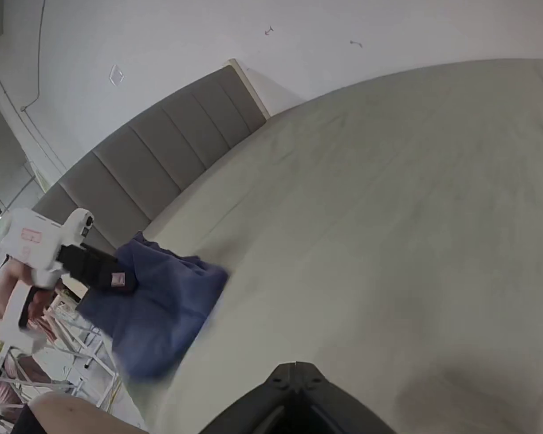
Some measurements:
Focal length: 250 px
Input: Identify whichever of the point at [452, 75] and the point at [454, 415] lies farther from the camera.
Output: The point at [452, 75] is deeper.
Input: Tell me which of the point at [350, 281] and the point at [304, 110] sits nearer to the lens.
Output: The point at [350, 281] is nearer.
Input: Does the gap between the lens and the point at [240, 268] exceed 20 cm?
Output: yes
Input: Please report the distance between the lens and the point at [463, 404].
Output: It's roughly 7.7 cm from the lens.
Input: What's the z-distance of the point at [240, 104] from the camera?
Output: Somewhere near 118.4 cm.
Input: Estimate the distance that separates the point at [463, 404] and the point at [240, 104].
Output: Straight line: 131.0 cm.
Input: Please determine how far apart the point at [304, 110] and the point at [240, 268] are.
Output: The distance is about 82.3 cm.
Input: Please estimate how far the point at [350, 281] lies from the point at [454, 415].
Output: Roughly 12.7 cm.
